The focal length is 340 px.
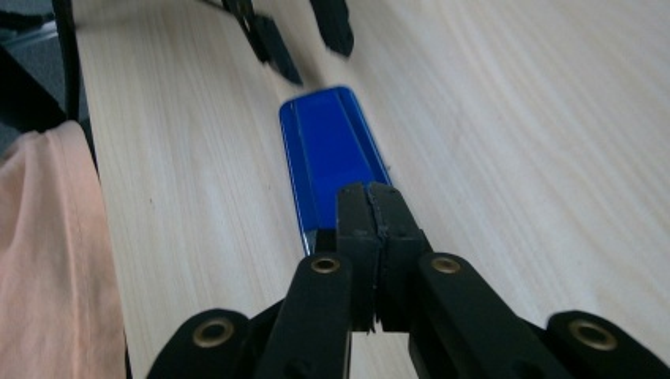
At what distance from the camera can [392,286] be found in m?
0.080

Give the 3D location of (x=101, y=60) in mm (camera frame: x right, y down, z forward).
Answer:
(-172, -95, 251)

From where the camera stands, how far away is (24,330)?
0.580 ft

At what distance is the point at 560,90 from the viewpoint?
21.1 cm

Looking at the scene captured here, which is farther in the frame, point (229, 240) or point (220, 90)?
point (220, 90)

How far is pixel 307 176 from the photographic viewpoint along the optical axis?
0.636 ft

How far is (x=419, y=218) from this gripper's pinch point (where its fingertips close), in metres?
0.091

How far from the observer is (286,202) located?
20.4 cm

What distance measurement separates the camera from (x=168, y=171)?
218 mm

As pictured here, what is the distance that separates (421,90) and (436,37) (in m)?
0.044

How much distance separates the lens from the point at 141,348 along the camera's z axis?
0.610 feet

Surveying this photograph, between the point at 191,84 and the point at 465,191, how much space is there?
0.193m

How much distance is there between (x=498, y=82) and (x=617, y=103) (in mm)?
69

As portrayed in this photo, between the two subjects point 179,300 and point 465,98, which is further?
point 465,98

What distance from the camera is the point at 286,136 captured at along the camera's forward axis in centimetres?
20.5

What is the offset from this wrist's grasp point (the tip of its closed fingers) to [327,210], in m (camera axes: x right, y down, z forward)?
(-0.012, 0.005, 0.072)

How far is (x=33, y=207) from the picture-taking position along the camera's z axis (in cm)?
21.6

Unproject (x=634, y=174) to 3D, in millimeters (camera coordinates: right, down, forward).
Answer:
(168, -8, 191)

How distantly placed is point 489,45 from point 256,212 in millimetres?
185

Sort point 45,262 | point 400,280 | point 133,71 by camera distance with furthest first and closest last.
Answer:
point 133,71
point 45,262
point 400,280

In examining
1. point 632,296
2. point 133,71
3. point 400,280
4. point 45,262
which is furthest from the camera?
point 133,71

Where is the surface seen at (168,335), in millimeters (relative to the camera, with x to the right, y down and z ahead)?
(-91, 80, 187)

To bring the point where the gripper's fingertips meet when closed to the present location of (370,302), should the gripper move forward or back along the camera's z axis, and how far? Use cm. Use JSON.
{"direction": "back", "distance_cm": 3.1}

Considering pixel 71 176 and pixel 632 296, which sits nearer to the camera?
pixel 632 296

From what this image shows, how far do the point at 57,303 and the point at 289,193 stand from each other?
139mm

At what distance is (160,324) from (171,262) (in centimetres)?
3.4

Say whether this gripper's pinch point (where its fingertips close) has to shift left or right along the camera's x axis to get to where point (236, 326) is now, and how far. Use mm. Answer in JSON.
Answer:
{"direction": "left", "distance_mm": 25}
